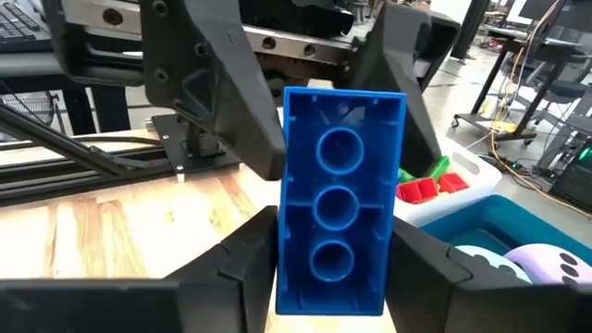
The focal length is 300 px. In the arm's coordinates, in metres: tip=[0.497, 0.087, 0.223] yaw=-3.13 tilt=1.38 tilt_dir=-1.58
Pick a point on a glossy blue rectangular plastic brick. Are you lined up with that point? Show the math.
Glossy blue rectangular plastic brick: pixel (338, 237)
Going straight down, the gripper lands at: (325, 218)
Error right in the image ~ 0.001 m
Error up in the image ~ -0.017 m
Image right, in the arm's axes = (cos(yaw), sin(yaw)) = (cos(-3.13), sin(-3.13)) = (-1.000, -0.012)
Image up, in the arm's axes = (-sin(yaw), cos(yaw)) = (0.012, -1.000)
Move = error right * image right + error up * image up = 0.001 * (-1.000, -0.012) + (-0.017) * (0.012, -1.000) = (-0.001, 0.017) m
New position = tip + move = (0.497, 0.087) + (-0.001, 0.017) = (0.496, 0.104) m
Distance to move = sqrt((-0.001)**2 + 0.017**2) = 0.017 m
Lined up (within 0.02 m)? 0.017 < 0.02, so yes
